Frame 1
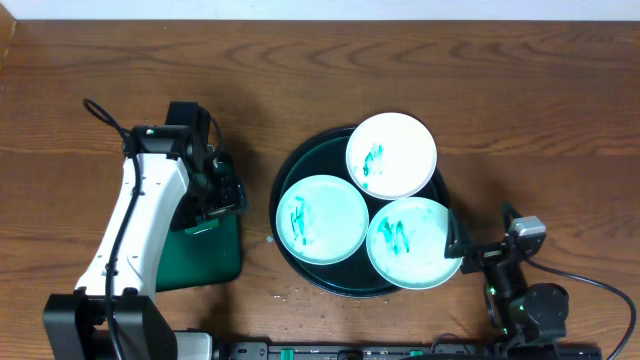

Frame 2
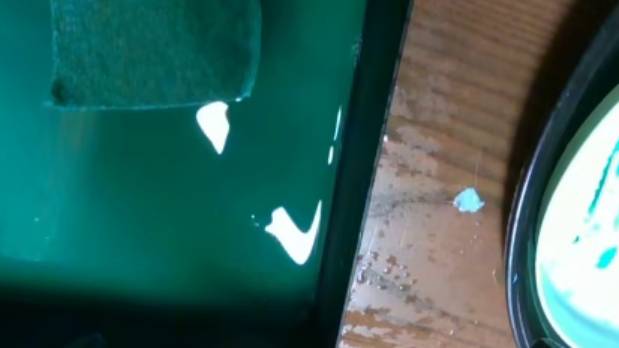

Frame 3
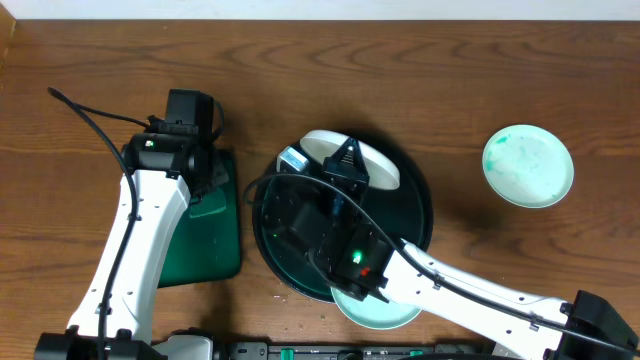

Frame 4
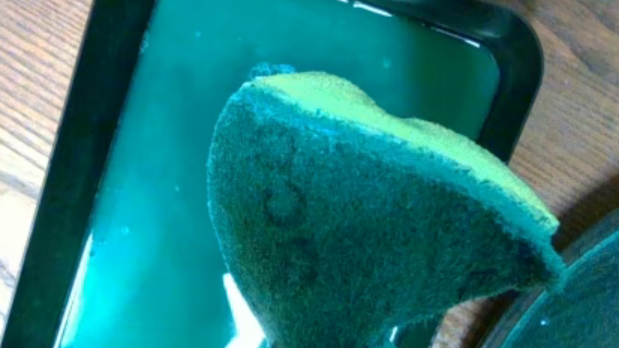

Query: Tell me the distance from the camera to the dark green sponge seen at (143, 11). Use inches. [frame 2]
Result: Around 5.9 inches.
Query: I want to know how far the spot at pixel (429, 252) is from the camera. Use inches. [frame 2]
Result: The depth is 9.0 inches.
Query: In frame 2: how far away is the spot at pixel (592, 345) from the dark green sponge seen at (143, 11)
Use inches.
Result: Estimated: 9.7 inches.
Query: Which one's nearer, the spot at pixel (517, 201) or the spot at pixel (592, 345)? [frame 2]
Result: The spot at pixel (517, 201) is the nearer one.
